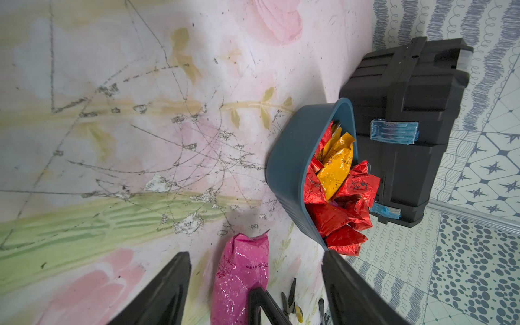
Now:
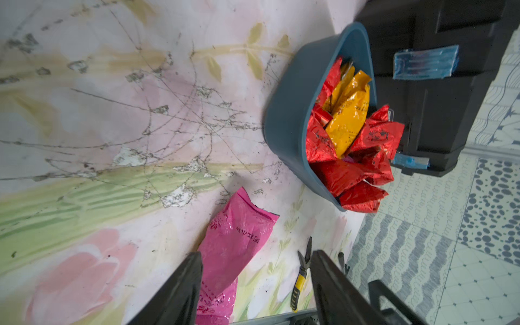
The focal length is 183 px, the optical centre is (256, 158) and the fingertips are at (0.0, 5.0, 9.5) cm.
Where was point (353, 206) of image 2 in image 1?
[338, 248]
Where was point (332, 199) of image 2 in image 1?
[320, 239]
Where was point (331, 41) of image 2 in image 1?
[326, 108]
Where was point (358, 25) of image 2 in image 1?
[346, 99]
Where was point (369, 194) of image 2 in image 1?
[352, 238]
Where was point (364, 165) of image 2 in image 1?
[347, 210]
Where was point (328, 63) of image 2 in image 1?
[324, 125]
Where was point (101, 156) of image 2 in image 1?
[137, 181]
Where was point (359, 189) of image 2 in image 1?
[343, 232]
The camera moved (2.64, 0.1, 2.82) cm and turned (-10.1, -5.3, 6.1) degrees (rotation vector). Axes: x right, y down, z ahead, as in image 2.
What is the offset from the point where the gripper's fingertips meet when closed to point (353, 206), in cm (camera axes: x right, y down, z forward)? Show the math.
Same point in image 1: (338, 248)
Lens distortion: small
Corrected for the turn = (338, 248) rotated by (10.1, 5.3, -6.1) degrees = (361, 204)
Disparity in x = 361 - 353 = 8 px, too small to triangulate
Depth ≈ 26.0 cm
Right of the camera ≈ 13.9 cm
Down from the camera ≈ 6.4 cm
From the fingertips = (right, down, depth) - fingertips = (13.9, 6.4, 26.0) - (0.0, 5.0, 9.5) = (13.9, 1.4, 16.5) cm
Between the fingers? no
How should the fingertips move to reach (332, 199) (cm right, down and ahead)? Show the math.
Same point in image 1: (320, 239)
Lens distortion: small
Corrected for the turn = (320, 239) rotated by (10.1, 5.3, -6.1) degrees = (342, 197)
Disparity in x = 342 - 332 = 10 px
Pixels from centre = 342 - 256 = 86 px
Depth = (focal length * move right - pixels from centre * move ahead) / disparity = (183 * 2.64 - 86 * 2.82) / 10 = (483.12 - 242.52) / 10 = 240.6 / 10 = 24.1 cm
Right of the camera ≈ 10.1 cm
Down from the camera ≈ 5.0 cm
From the fingertips = (right, down, depth) - fingertips = (10.1, 5.0, 24.1) - (0.0, 5.0, 9.5) = (10.1, 0.0, 14.6) cm
Between the fingers? no
